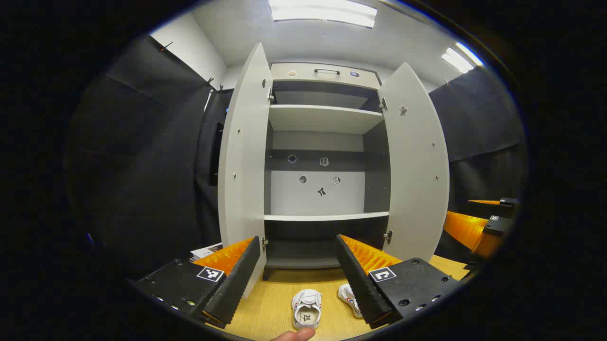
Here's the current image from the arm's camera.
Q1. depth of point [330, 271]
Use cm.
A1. 52.4 cm.

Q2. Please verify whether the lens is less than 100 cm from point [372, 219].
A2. Yep.

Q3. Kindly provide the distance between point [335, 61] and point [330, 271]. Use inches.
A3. 94.5 in.

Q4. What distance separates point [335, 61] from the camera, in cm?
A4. 146.9 cm.

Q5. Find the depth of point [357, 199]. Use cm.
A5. 75.3 cm.

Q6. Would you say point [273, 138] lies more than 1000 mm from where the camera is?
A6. Nope.

